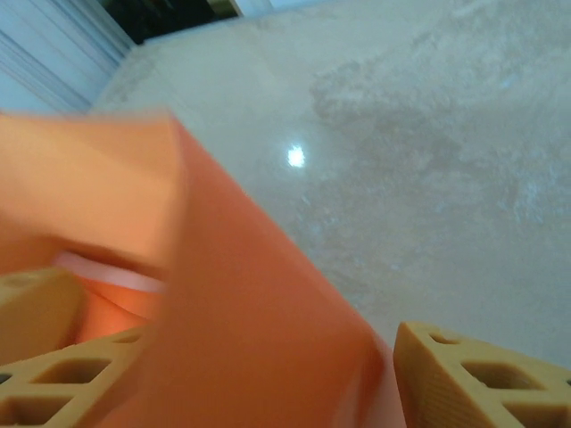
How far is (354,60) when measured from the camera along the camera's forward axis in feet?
1.176

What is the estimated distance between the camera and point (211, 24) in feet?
1.836

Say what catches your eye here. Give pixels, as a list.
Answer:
- pale strip [107,272]

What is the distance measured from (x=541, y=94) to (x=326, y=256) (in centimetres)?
19.2

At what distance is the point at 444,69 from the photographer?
299mm

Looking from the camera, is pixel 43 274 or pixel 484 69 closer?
pixel 43 274

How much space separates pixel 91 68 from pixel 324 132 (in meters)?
0.536

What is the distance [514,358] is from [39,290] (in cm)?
12.5

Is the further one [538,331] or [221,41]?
[221,41]

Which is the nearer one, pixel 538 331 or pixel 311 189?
pixel 538 331

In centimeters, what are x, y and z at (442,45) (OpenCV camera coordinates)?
(14.3, -15.0, 31.4)

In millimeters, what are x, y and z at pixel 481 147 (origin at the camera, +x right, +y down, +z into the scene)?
(142, -46, 250)

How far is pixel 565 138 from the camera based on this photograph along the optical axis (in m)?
0.227

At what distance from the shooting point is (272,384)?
0.065 meters

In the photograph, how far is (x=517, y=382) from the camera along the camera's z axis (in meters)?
0.068

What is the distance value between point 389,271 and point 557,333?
0.093 m

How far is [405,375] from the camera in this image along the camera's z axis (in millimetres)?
87

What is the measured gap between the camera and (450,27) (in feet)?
1.053
